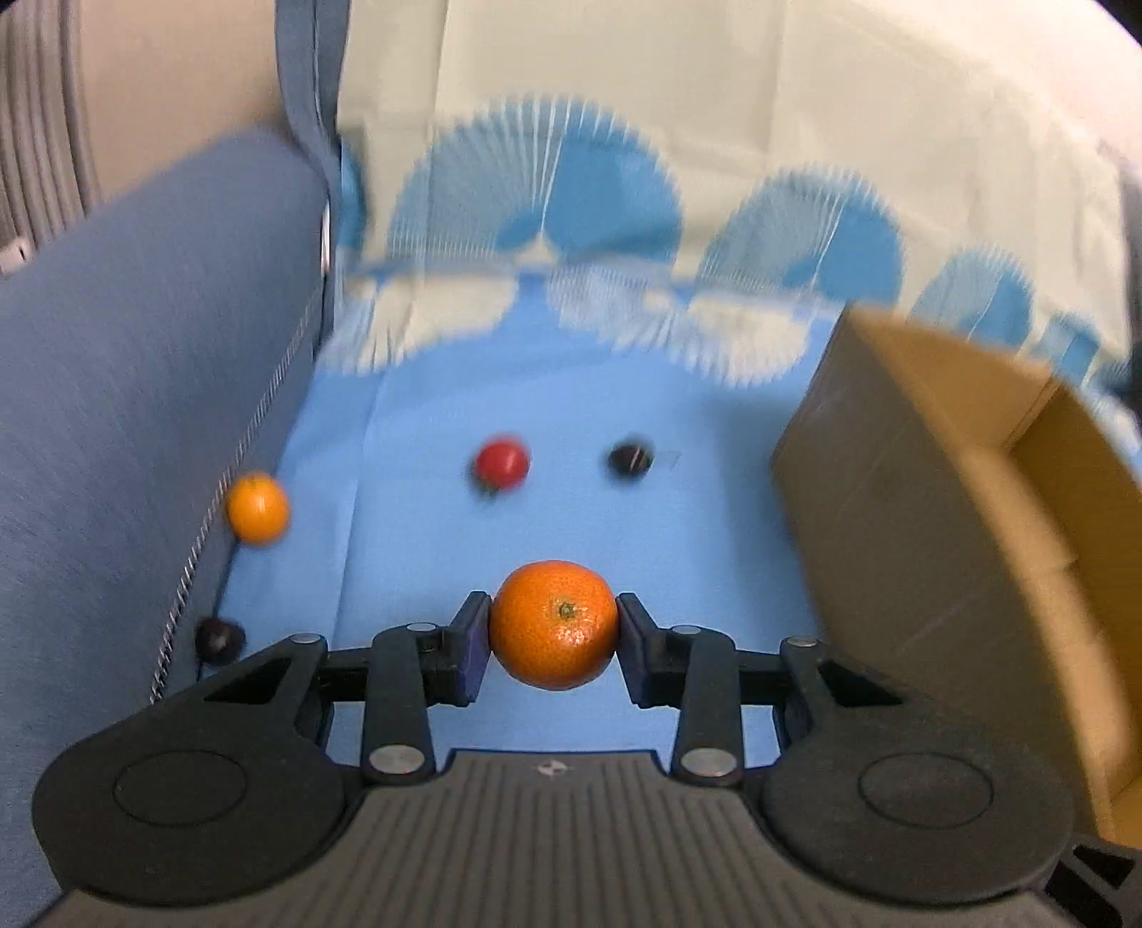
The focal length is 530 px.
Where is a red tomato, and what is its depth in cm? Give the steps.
Pixel: (502, 465)
Opposite edges: (473, 479), (528, 451)
Size in pixels = √((528 - 473)² + (479 - 451)²) = 62 px
Actual size ≈ 3.7 cm
Distance from the camera = focal length × actual size / size in pixels = 530 × 3.7 / 62 = 31.6 cm
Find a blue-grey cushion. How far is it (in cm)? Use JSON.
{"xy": [143, 357], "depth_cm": 18.5}
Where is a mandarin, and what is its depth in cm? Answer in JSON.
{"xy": [554, 634], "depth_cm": 13.4}
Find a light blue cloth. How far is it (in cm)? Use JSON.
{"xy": [429, 443], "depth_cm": 34.1}
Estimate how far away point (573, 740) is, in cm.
22.9
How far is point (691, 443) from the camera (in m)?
0.374
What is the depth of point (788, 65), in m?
0.371
